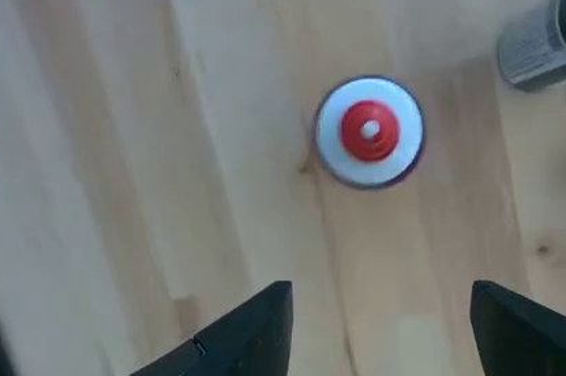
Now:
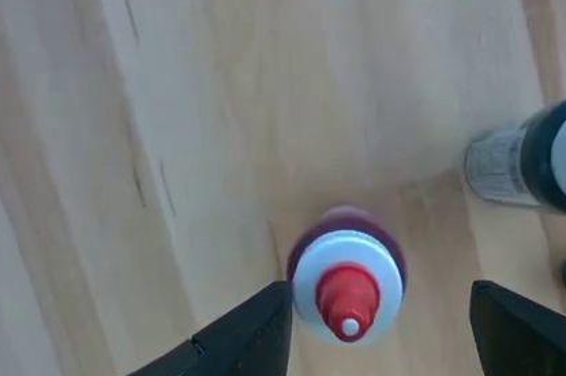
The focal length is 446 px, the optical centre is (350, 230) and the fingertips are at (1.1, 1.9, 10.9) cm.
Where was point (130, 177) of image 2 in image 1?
[169, 67]
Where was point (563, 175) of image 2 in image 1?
out of view
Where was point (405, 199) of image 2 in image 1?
[436, 87]
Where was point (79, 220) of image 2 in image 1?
[120, 107]
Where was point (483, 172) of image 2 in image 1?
[517, 46]
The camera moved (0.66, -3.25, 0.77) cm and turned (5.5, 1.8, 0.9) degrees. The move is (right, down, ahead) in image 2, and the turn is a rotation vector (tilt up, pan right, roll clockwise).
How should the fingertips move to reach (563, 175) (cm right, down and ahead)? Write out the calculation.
Same point in image 1: out of view, so can't triangulate
Depth by eye: about 11.3 cm
Right of the camera = (x - centre x) * depth / focal length = (563 - 350) * 11.3 / 446 = 5.4 cm
Down from the camera = (y - centre y) * depth / focal length = (175 - 230) * 11.3 / 446 = -1.4 cm
Offset = (right, down, depth) - fingertips = (5.4, -1.4, 11.3) - (1.1, 1.9, 10.9) = (4.3, -3.3, 0.4) cm
Is that point where the fingertips would close? no
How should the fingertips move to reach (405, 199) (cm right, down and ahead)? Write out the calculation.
Same point in image 1: (436, 87)
Lens distortion: small
Without the rotation = (436, 87) rotated by (-5.5, -1.8, -0.9) degrees = (418, 132)
Parallax in y = 132 - 199 = -67 px
Pixels from centre = 132 - 230 = -98 px
Depth = (focal length * move down - pixels from centre * move ahead) / parallax = (446 * (-3.25) - (-98) * 0.77) / (-67) = (-1449.5 - (-75.46)) / (-67) = -1374.04 / (-67) = 20.5 cm
Right of the camera = (x - centre x) * depth / focal length = (405 - 350) * 20.5 / 446 = 2.5 cm
Down from the camera = (y - centre y) * depth / focal length = (199 - 230) * 20.5 / 446 = -1.4 cm
Offset = (right, down, depth) - fingertips = (2.5, -1.4, 20.5) - (1.1, 1.9, 10.9) = (1.4, -3.3, 9.6) cm
Is that point where the fingertips would close? no
